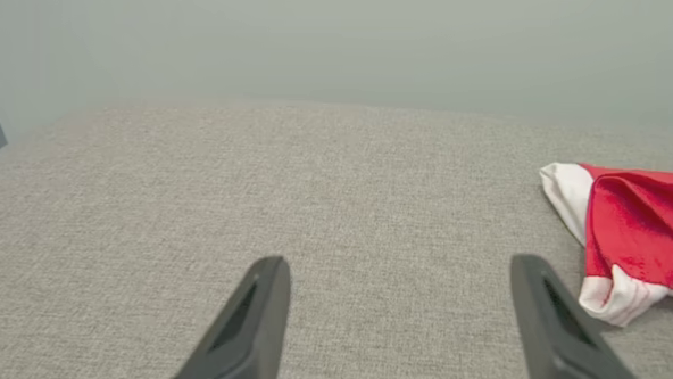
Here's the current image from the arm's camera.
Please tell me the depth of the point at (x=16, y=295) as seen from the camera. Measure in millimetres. roughly 259 millimetres
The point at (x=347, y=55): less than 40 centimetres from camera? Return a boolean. false
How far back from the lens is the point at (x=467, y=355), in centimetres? roughly 20.5 centimetres
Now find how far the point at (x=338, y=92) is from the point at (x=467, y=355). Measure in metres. roughly 0.558 metres
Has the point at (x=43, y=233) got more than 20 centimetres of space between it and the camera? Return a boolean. true
